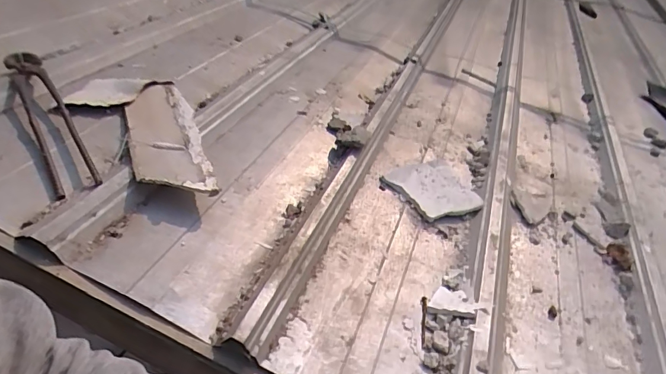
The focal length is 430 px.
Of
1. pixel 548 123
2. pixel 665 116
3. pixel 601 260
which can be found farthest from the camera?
pixel 665 116

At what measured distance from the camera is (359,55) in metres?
1.003

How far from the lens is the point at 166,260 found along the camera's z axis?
521 mm

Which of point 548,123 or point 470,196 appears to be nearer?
point 470,196

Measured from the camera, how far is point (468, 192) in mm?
768

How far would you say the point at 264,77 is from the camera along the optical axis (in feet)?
2.671

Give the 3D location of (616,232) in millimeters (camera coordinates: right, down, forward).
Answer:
(506, 82, 762)

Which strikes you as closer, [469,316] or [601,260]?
[469,316]

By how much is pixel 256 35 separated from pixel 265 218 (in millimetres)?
462

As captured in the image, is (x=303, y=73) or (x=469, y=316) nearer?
(x=469, y=316)

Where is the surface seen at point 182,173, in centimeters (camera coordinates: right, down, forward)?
(-20.3, -1.9, 57.6)

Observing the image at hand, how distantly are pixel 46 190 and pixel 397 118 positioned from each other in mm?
630

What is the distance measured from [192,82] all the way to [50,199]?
329 mm

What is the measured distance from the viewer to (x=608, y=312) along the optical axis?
25.36 inches

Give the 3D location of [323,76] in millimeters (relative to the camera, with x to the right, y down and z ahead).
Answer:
(-19, -233, 899)

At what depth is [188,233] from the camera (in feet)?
1.836

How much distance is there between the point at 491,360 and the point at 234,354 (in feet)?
1.029

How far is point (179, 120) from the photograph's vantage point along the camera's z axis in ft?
2.189

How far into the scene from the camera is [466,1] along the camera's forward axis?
1467 mm

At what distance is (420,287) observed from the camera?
0.612 m

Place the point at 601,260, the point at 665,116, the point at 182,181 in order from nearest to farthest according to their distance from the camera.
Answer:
the point at 182,181, the point at 601,260, the point at 665,116

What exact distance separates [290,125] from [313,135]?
45mm

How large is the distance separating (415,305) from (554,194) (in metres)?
0.423
